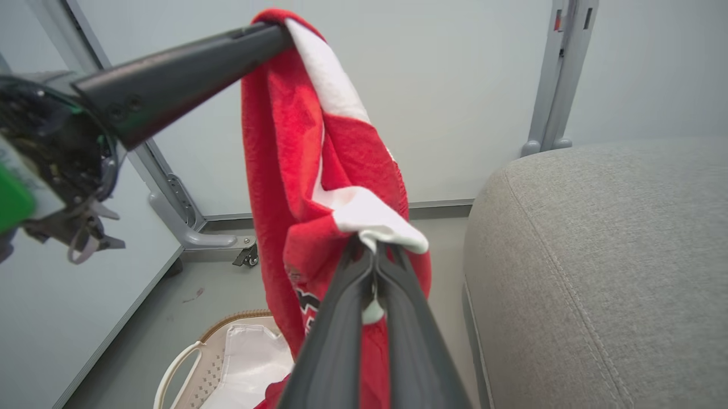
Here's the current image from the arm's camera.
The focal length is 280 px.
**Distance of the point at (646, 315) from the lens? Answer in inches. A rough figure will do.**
The depth is 8 in.

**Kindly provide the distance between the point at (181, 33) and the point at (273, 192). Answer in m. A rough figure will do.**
They're about 0.66 m apart.

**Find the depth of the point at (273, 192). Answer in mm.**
132 mm, roughly.

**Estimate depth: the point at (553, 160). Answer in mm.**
Around 379 mm.

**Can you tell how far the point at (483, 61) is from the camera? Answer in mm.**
Looks like 568 mm.

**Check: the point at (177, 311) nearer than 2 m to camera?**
Yes

